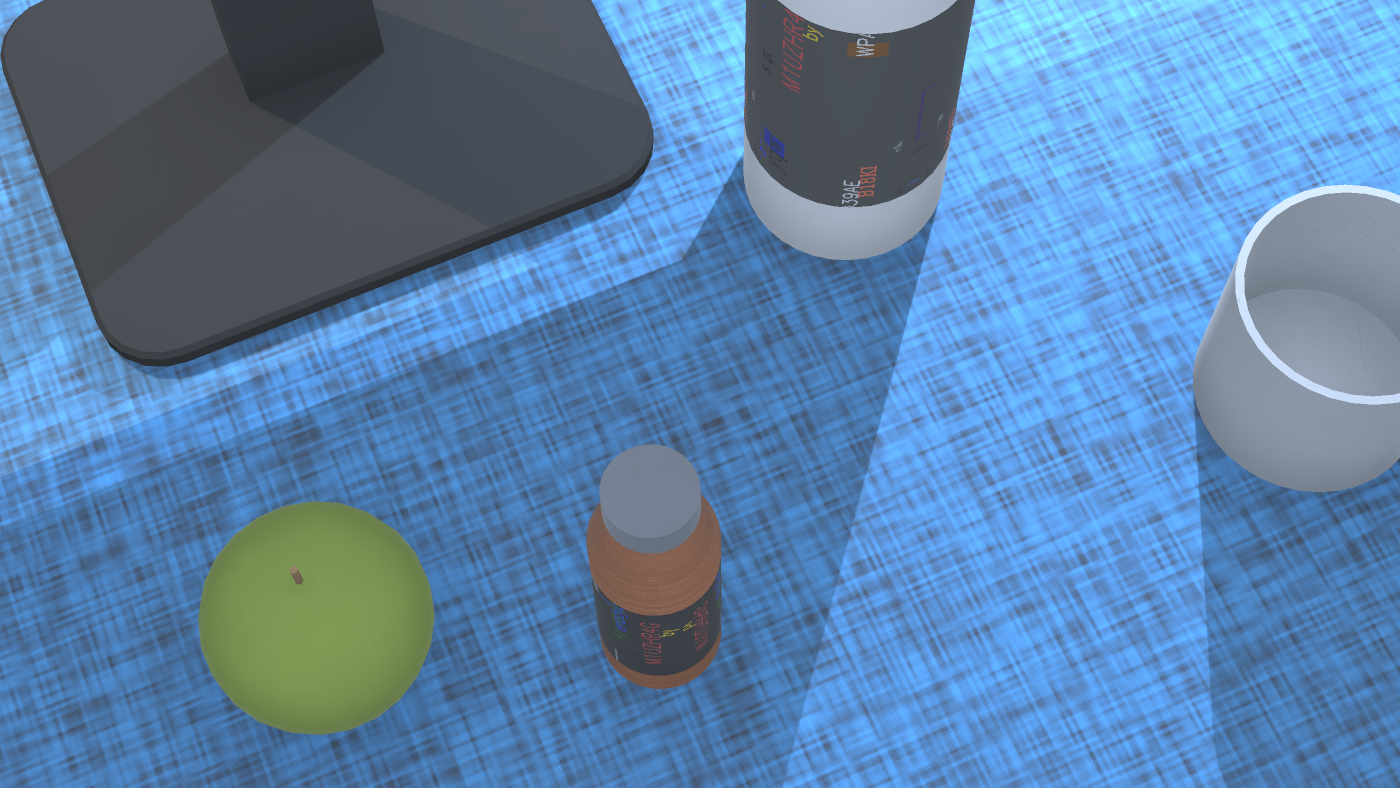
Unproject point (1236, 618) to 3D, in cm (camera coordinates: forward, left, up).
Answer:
(78.9, -18.6, -7.8)

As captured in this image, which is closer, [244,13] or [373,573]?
[373,573]

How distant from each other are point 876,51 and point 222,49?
11.35 inches

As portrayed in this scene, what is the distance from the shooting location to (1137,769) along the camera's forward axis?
767 millimetres

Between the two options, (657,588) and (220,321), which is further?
(220,321)

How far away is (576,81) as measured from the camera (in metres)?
0.872

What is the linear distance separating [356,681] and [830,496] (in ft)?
0.609

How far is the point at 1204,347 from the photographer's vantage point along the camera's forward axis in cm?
80.9

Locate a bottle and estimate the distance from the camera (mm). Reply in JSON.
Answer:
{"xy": [655, 568], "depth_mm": 687}

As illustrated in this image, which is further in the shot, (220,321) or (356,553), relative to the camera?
(220,321)

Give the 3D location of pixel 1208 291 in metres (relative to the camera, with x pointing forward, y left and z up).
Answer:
(0.842, -0.188, 0.038)

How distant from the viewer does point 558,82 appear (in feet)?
2.859

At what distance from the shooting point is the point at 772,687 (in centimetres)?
78.0

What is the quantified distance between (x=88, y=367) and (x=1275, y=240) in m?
0.429

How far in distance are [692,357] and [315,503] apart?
15.7cm

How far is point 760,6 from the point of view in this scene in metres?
0.735

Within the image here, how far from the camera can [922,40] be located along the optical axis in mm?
724

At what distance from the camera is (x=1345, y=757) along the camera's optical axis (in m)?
0.768
